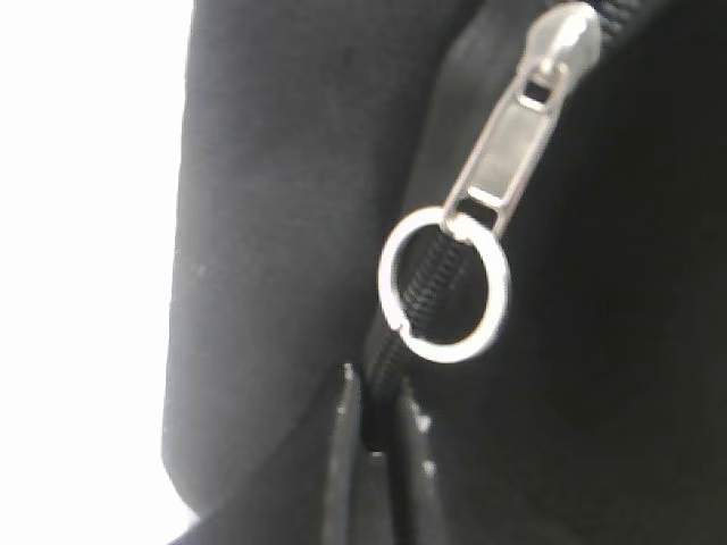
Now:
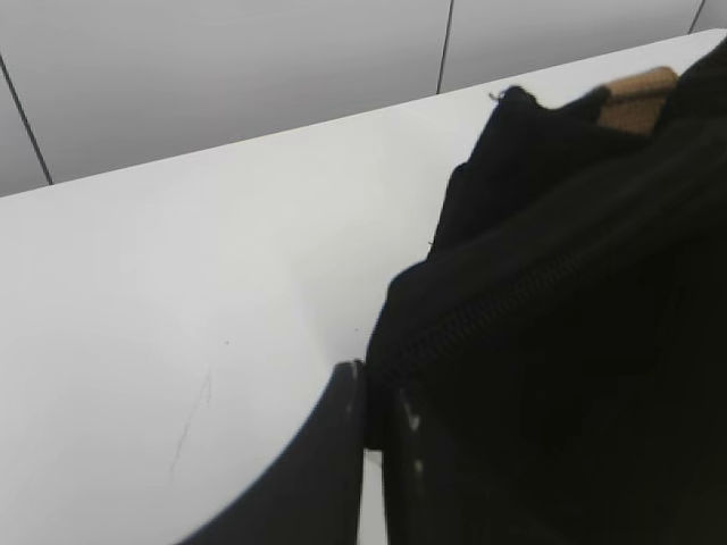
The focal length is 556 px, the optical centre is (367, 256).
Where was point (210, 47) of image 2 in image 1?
out of view
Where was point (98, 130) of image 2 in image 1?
out of view
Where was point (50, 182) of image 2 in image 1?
out of view
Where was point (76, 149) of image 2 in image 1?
out of view
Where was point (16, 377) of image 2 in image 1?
out of view
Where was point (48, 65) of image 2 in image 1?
out of view
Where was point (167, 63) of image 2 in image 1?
out of view
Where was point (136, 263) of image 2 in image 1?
out of view
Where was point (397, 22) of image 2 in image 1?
out of view
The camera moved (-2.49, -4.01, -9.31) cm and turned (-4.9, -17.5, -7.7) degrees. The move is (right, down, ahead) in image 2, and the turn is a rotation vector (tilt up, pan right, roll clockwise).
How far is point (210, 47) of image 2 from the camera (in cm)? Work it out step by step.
Same point in image 1: out of view, so can't triangulate
Estimated depth ≈ 50.3 cm
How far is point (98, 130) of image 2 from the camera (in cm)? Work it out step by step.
Same point in image 1: out of view, so can't triangulate
Estimated depth ≈ 49.3 cm
